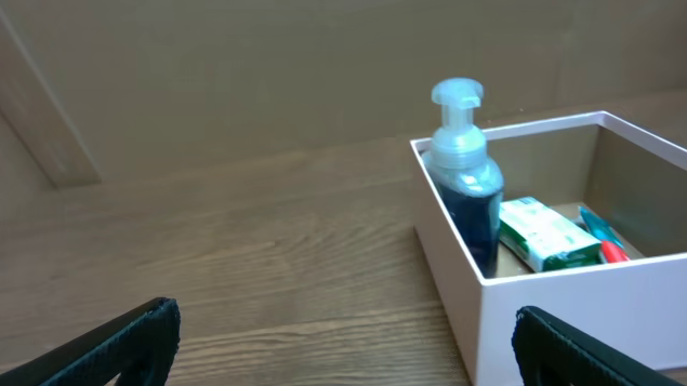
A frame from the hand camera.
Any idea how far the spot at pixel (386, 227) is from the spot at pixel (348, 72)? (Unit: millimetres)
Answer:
approx. 279 mm
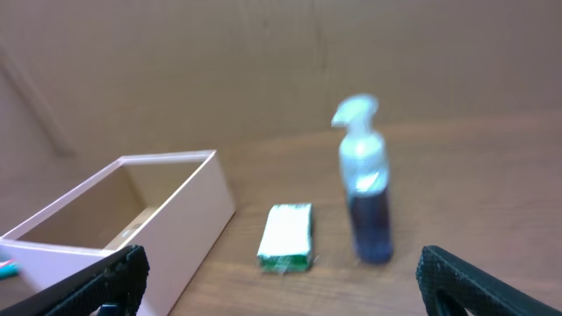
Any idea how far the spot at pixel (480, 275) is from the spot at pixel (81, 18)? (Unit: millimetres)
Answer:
approx. 846 mm
